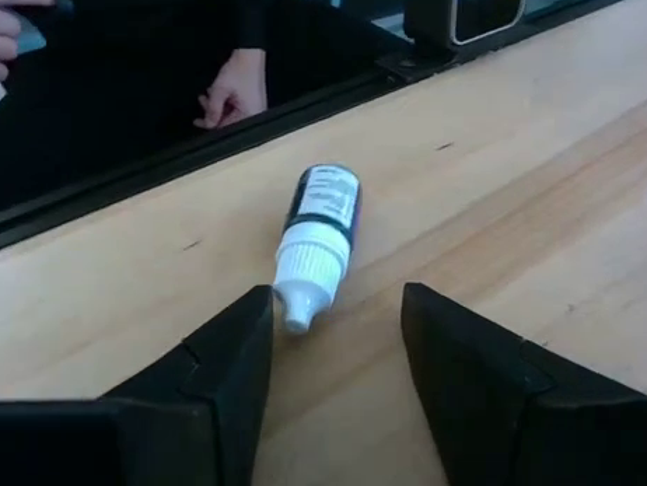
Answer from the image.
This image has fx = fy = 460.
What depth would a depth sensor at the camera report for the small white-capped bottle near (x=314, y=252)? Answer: 10.4cm.
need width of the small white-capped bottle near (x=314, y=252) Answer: 1.6cm.
